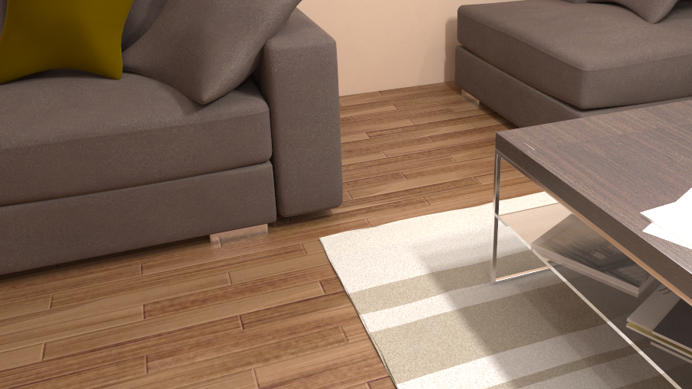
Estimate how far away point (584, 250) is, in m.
1.985
